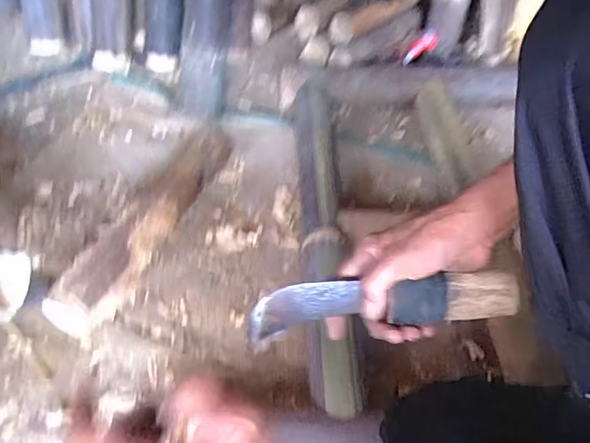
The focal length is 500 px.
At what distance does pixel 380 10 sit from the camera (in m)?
0.980

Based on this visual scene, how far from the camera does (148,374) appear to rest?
57.2 centimetres

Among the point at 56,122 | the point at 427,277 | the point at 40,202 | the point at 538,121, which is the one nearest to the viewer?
the point at 538,121

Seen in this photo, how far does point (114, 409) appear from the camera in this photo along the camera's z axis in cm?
54.1

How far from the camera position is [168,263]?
690mm

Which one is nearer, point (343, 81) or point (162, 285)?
point (162, 285)

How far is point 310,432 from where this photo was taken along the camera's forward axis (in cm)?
47.7

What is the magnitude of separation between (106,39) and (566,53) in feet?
3.112

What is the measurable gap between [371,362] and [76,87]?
2.350 feet

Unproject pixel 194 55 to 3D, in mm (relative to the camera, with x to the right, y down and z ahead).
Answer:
(-157, -258, 778)

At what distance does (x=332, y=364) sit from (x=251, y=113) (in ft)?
1.615

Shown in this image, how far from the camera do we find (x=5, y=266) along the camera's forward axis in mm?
479

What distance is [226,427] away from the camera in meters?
0.296

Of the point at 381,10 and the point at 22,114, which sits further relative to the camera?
the point at 381,10

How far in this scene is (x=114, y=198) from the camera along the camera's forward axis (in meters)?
0.722

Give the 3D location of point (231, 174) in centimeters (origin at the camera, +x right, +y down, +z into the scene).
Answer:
(-10.3, -7.6, 81.1)

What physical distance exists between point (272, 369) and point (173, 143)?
430 mm

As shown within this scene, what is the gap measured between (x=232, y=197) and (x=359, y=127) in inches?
10.69

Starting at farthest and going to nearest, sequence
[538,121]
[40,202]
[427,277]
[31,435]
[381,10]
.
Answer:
[381,10] → [40,202] → [31,435] → [427,277] → [538,121]

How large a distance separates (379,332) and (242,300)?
251 mm

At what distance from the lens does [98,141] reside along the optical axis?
32.21 inches

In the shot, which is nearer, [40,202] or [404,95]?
[40,202]

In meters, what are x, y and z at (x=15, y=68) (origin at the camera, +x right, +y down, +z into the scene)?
(-0.561, -0.307, 1.002)
